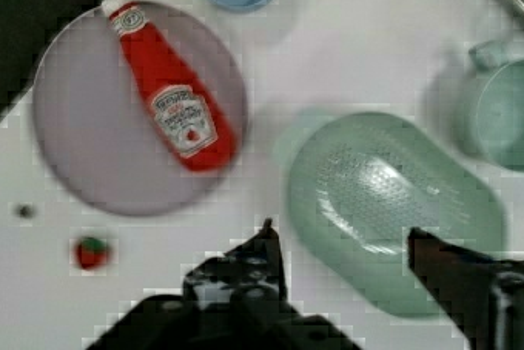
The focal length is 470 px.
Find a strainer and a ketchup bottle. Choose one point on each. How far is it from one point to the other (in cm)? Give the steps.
Strainer: pixel (376, 184), depth ≈ 55.9 cm
Ketchup bottle: pixel (190, 122), depth ≈ 51.6 cm
Gap in the image plane ≈ 22.4 cm
Depth gap = 55.9 − 51.6 = 4.3 cm
Straight-line distance = √(gap in the image plane² + depth gap²) = √(22.4² + 4.3²) = 22.8 cm
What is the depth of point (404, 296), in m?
0.549
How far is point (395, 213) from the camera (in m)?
0.558
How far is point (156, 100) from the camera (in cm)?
51.5
